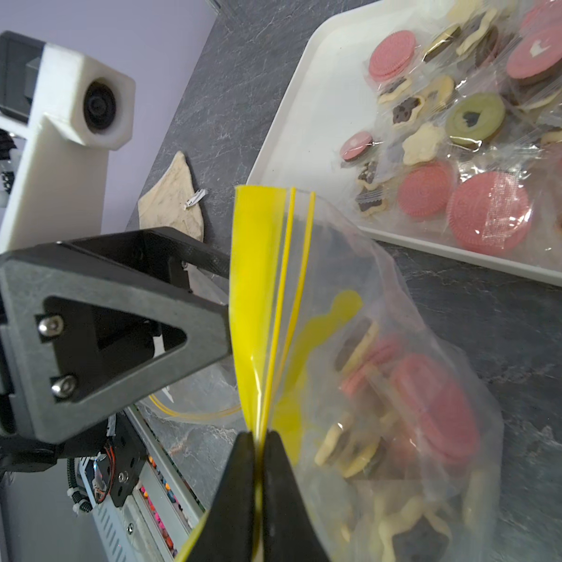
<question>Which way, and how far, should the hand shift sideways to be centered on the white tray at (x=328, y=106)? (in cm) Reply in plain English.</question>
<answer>The sideways correction needed to align the end effector with the white tray is 8.0 cm to the right.</answer>
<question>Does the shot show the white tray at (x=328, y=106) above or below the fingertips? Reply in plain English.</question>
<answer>In the shot, the white tray at (x=328, y=106) is above the fingertips.</answer>
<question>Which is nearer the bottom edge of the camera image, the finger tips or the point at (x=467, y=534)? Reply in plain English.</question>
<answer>The point at (x=467, y=534) is closer to the bottom edge than the finger tips.</answer>
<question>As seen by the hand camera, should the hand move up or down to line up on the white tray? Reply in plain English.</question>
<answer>Pointing the TCP at the white tray means moving it in the image up.</answer>
